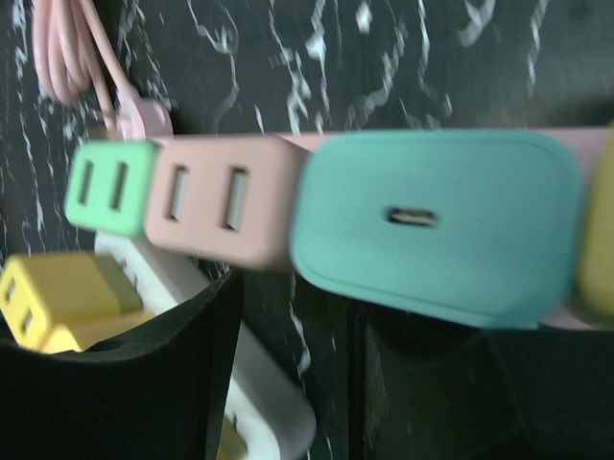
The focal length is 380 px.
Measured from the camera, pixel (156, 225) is 94 mm away.
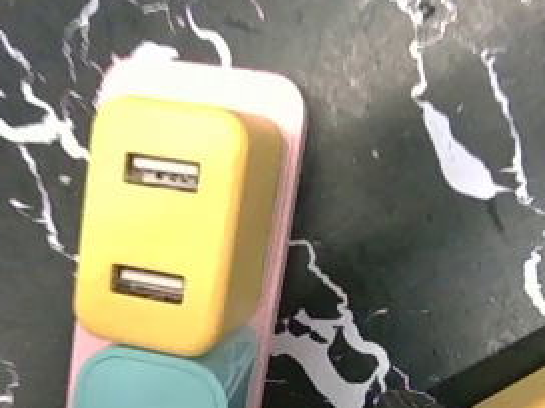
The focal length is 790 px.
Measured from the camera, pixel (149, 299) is 124 mm away.
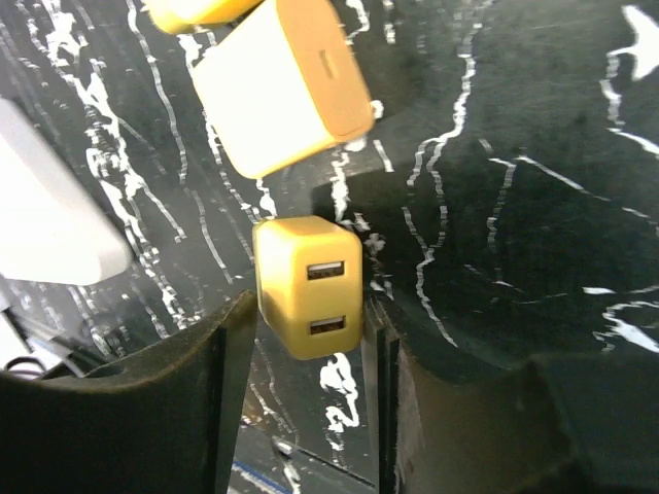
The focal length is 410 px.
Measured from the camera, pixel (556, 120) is 99 mm away.
